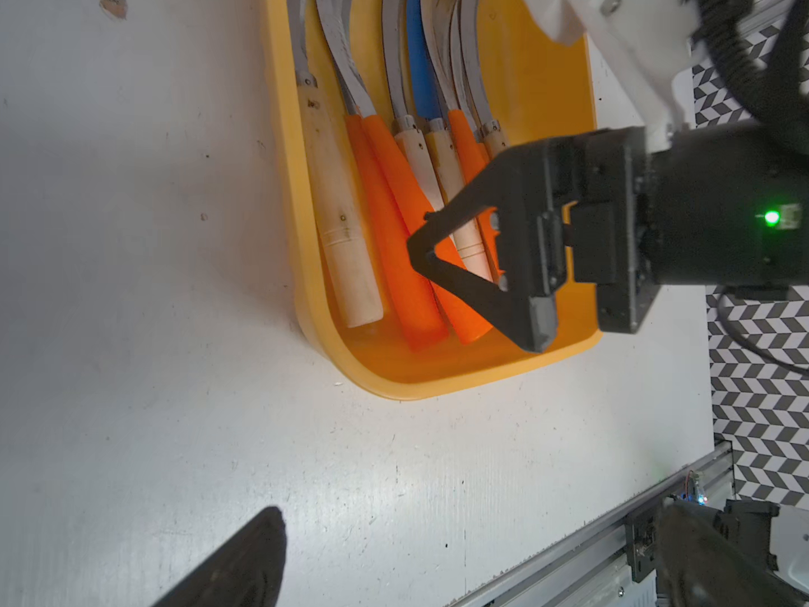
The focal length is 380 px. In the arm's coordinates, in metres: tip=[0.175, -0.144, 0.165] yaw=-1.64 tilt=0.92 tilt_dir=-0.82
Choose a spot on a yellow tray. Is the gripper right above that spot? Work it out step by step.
Yellow tray: at (539, 86)
Spot straight below the gripper: (264, 426)
Gap right in the picture ≈ 0.192 m
Gap up in the picture ≈ 0.250 m
Picture right, in the arm's axes = (cos(yaw), sin(yaw)) = (cos(-1.64), sin(-1.64)) = (-0.069, -0.998)
Picture up, in the arm's axes = (-sin(yaw), cos(yaw)) = (0.998, -0.069)
Move = gap right × picture right + gap up × picture up = 0.192 × (-0.069, -0.998) + 0.250 × (0.998, -0.069) = (0.236, -0.209) m
Goal = tip + move = (0.175, -0.144) + (0.236, -0.209) = (0.411, -0.353) m
Distance to move = √(0.236² + (-0.209)²) = 0.315 m
Lined up (within 0.02 m)? 0.315 ≥ 0.02, so no
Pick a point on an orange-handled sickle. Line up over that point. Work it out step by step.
Orange-handled sickle: at (472, 153)
Spot straight below the gripper: (264, 426)
Gap right in the picture ≈ 0.116 m
Gap up in the picture ≈ 0.168 m
Picture right, in the arm's axes = (cos(yaw), sin(yaw)) = (cos(-1.64), sin(-1.64)) = (-0.069, -0.998)
Picture up, in the arm's axes = (-sin(yaw), cos(yaw)) = (0.998, -0.069)
Move = gap right × picture right + gap up × picture up = 0.116 × (-0.069, -0.998) + 0.168 × (0.998, -0.069) = (0.160, -0.127) m
Goal = tip + move = (0.175, -0.144) + (0.160, -0.127) = (0.335, -0.271) m
Distance to move = √(0.160² + (-0.127)²) = 0.204 m
Already lined up (within 0.02 m)? 0.204 ≥ 0.02, so no
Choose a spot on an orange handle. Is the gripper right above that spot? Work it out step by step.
Orange handle: at (408, 286)
Spot straight below the gripper: (264, 426)
Gap right in the picture ≈ 0.076 m
Gap up in the picture ≈ 0.076 m
Picture right, in the arm's axes = (cos(yaw), sin(yaw)) = (cos(-1.64), sin(-1.64)) = (-0.069, -0.998)
Picture up, in the arm's axes = (-sin(yaw), cos(yaw)) = (0.998, -0.069)
Move = gap right × picture right + gap up × picture up = 0.076 × (-0.069, -0.998) + 0.076 × (0.998, -0.069) = (0.071, -0.081) m
Goal = tip + move = (0.175, -0.144) + (0.071, -0.081) = (0.246, -0.225) m
Distance to move = √(0.071² + (-0.081)²) = 0.108 m
Lined up (within 0.02 m)? 0.108 ≥ 0.02, so no
